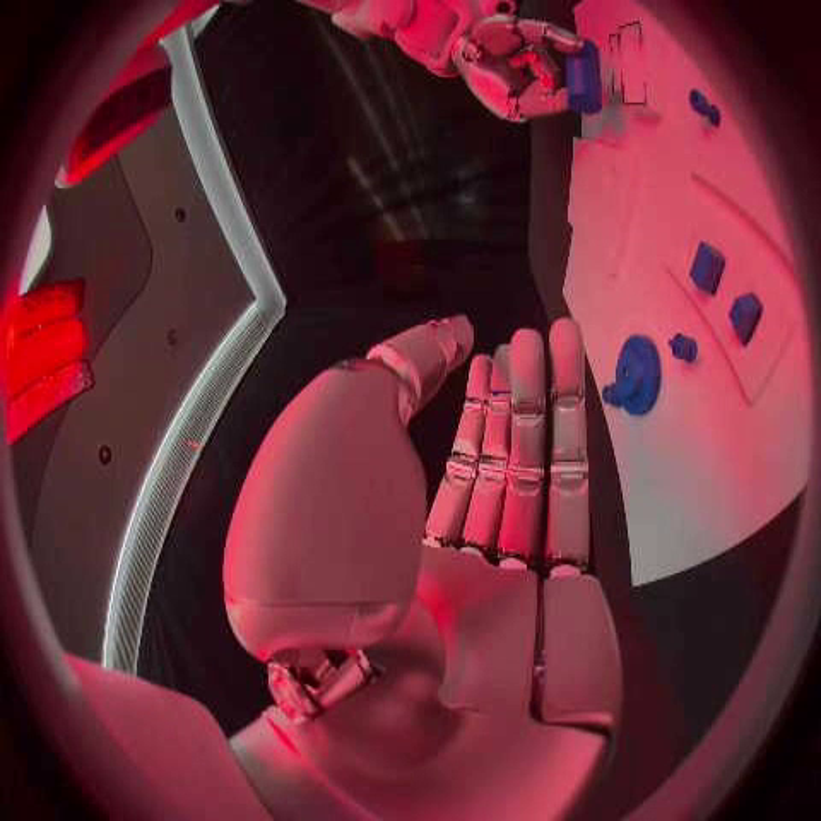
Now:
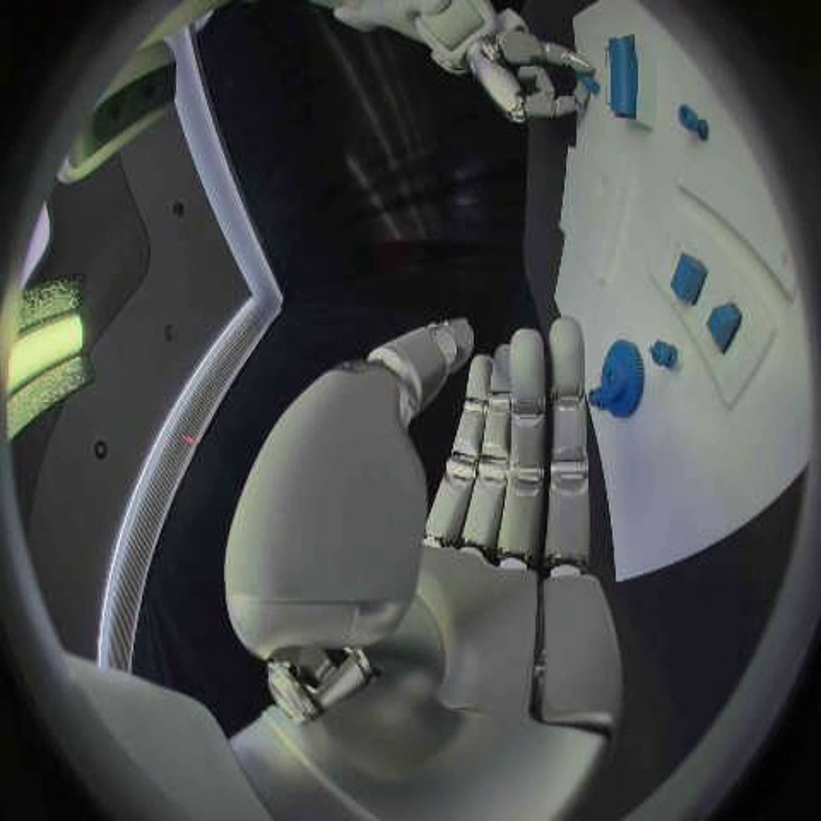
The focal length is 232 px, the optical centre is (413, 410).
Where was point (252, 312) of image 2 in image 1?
[255, 315]
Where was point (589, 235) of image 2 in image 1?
[598, 228]
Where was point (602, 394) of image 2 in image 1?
[617, 390]
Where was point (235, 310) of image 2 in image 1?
[238, 313]
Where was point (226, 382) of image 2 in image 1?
[229, 385]
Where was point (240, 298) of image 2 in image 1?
[243, 301]
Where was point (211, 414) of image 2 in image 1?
[214, 418]
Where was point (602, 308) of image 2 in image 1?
[614, 303]
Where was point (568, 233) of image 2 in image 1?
[576, 227]
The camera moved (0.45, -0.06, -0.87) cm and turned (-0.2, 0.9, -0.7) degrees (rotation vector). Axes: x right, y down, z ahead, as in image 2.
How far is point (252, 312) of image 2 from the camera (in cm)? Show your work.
Match in image 1: (255, 315)
Lens distortion: too large to triangulate
Depth by eye ≈ 123.3 cm
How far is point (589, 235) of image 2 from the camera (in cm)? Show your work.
Match in image 1: (598, 228)
Lens distortion: too large to triangulate
Depth by eye ≈ 16.9 cm
